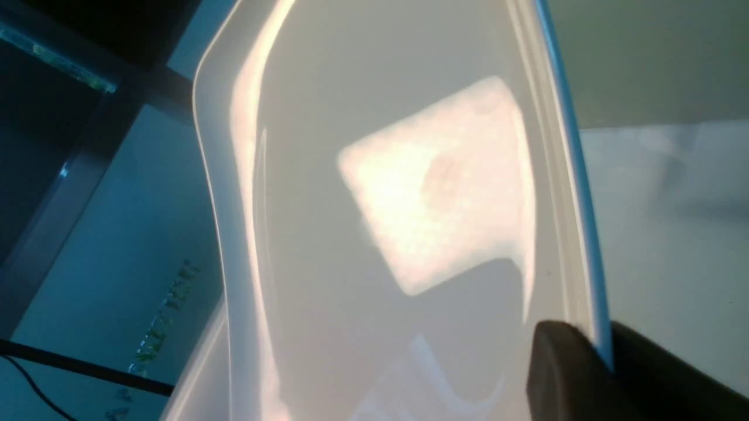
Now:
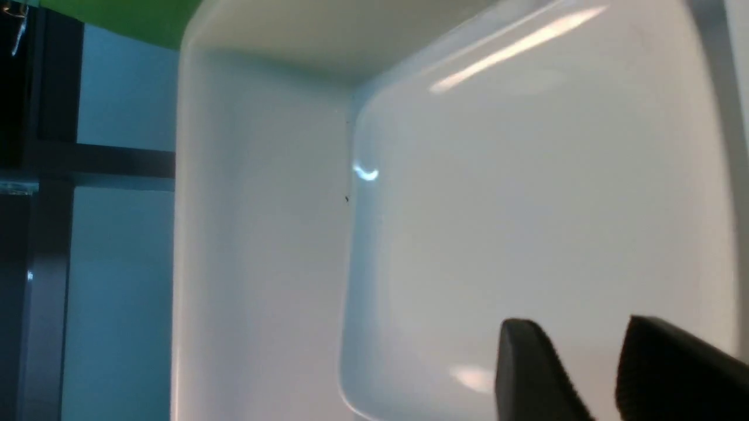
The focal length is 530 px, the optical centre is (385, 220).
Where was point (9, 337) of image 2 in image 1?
[23, 210]
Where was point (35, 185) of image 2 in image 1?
[114, 87]
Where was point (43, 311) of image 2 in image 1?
[63, 200]
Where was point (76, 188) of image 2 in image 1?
[145, 105]
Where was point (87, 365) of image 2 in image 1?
[78, 267]
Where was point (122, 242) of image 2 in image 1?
[161, 172]
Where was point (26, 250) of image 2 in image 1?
[75, 142]
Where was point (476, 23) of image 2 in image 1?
[614, 139]
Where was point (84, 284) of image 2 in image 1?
[111, 193]
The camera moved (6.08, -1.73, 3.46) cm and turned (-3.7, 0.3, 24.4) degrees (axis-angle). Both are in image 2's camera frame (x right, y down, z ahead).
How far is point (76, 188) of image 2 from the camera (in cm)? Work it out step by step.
In image 1: (145, 105)
Lens distortion: small
Without the rotation = (145, 105) rotated by (3.7, -0.3, -24.4) degrees = (106, 182)
Disparity in x = 106 - 76 = 30 px
Pixels from centre = 106 - 385 = -279 px
Depth = (focal length * move right - pixels from centre * move ahead) / disparity = (530 * 6.08 - (-279) * 3.46) / 30 = (3222.4 - (-965.34)) / 30 = 4187.74 / 30 = 139.6 cm
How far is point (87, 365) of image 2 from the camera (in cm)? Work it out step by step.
In image 1: (78, 267)
Lens distortion: small
Without the rotation = (78, 267) rotated by (3.7, -0.3, -24.4) degrees = (117, 356)
Disparity in x = 117 - 87 = 30 px
Pixels from centre = 117 - 385 = -268 px
Depth = (focal length * move right - pixels from centre * move ahead) / disparity = (530 * 6.08 - (-268) * 3.46) / 30 = (3222.4 - (-927.28)) / 30 = 4149.68 / 30 = 138.3 cm
